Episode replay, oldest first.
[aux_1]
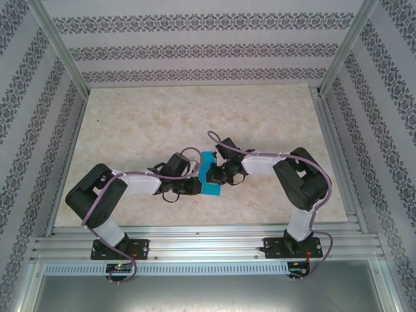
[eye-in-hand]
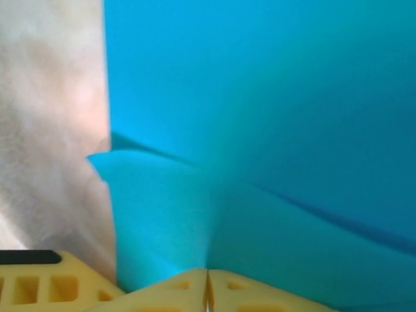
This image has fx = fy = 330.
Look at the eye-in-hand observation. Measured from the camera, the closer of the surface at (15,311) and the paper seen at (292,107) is the paper seen at (292,107).
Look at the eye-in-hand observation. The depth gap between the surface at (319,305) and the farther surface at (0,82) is six centimetres.
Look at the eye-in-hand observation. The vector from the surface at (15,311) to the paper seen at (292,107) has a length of ten centimetres.
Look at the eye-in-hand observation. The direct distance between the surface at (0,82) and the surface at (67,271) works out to eight centimetres.
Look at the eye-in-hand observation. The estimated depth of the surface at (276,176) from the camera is seven centimetres.
